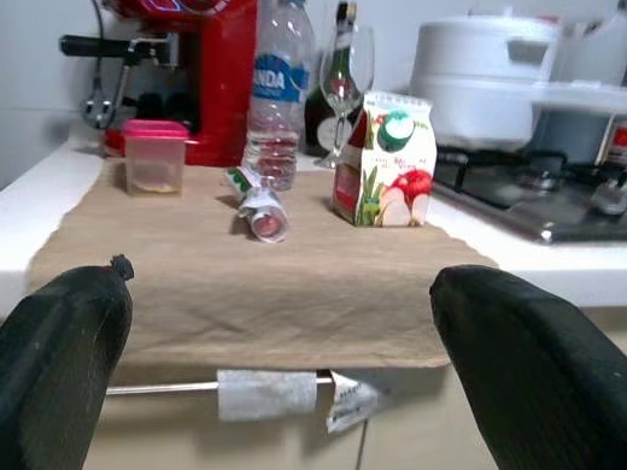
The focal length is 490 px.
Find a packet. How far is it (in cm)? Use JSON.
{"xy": [382, 182], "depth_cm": 41.2}
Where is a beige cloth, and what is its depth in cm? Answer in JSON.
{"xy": [334, 297], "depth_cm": 32.9}
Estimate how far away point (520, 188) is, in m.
0.582
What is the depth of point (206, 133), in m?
0.620
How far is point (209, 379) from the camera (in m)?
0.341
